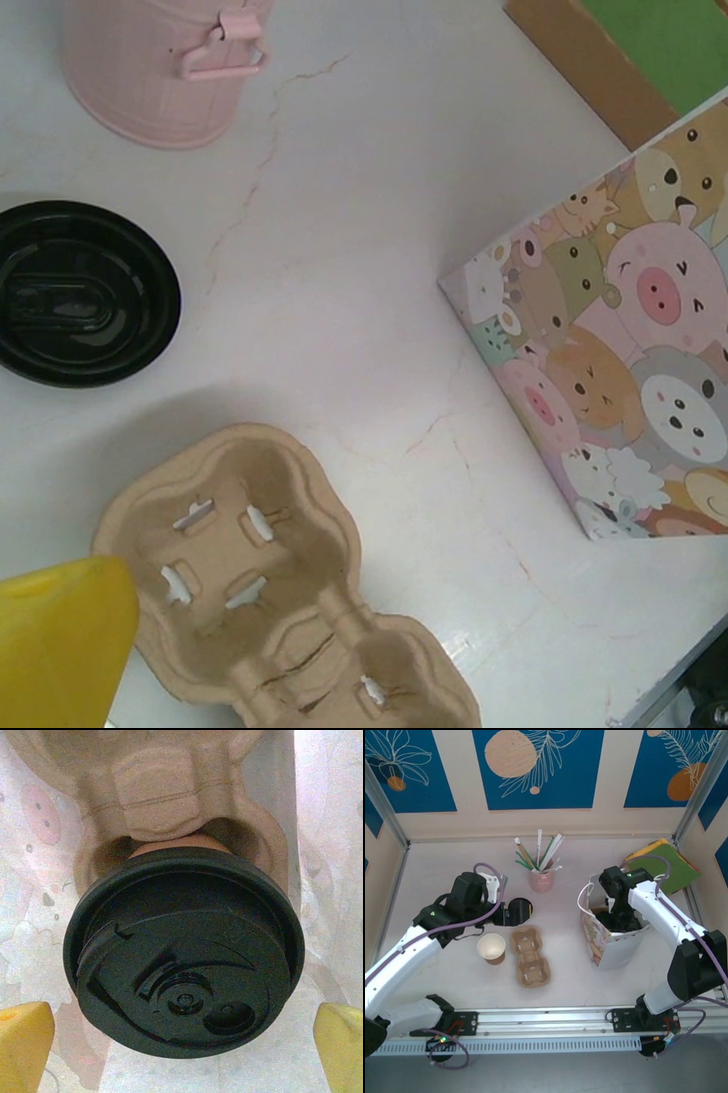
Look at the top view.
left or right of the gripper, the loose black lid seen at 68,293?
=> Easy: left.
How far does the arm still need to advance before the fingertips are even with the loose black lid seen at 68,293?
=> Estimated 20 cm.
